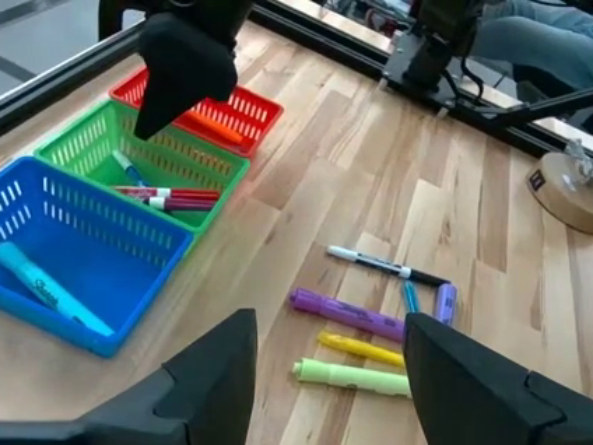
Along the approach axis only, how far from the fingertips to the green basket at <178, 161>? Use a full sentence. Along the gripper's pointing direction, the green basket at <178, 161> lies ahead of the fingertips by 36.4 cm.
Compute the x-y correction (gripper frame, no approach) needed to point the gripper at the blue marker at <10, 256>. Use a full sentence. To center the blue marker at <10, 256> on the tool axis, the gripper moves 23.3 cm to the left and 6.4 cm down.
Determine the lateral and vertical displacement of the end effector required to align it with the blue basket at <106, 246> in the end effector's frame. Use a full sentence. In gripper coordinates, pointing the fingers straight at the blue basket at <106, 246> calls for a shift of 17.8 cm to the left and 7.2 cm down.
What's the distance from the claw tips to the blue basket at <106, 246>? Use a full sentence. The blue basket at <106, 246> is located 33.6 cm from the end effector's fingertips.
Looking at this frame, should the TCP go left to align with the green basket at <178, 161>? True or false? True
